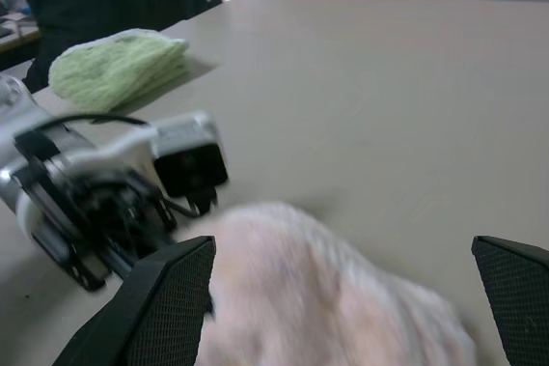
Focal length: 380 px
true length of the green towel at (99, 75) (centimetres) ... 16.5
